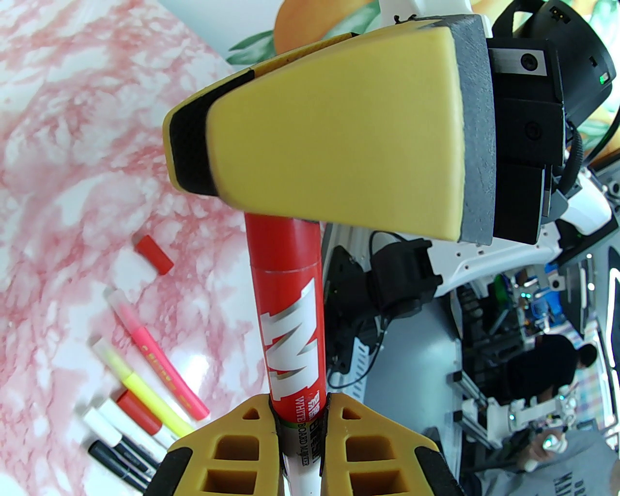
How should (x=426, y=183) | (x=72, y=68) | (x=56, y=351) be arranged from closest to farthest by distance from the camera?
1. (x=426, y=183)
2. (x=56, y=351)
3. (x=72, y=68)

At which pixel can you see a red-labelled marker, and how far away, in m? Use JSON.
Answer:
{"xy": [290, 333], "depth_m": 0.065}

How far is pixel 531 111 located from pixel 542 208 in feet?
0.106

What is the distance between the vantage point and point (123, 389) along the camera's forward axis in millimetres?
209

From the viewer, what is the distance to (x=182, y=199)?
0.331m

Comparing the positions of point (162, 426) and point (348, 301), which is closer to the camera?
point (162, 426)

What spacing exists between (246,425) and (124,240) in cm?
24.4

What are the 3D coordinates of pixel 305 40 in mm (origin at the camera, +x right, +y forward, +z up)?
(9, 491, 369)

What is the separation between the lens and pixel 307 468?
0.203 feet

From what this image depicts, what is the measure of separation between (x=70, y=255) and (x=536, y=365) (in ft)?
9.148

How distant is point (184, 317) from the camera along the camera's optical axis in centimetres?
28.1

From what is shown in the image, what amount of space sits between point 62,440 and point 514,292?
3.575 metres

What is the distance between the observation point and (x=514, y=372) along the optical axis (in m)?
2.016

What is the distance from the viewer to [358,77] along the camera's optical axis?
0.040 meters

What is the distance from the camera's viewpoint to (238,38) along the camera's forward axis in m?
0.502

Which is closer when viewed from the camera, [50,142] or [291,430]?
[291,430]

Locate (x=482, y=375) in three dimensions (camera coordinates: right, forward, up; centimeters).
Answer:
(170.5, 253.9, -118.8)

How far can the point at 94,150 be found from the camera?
0.262 m
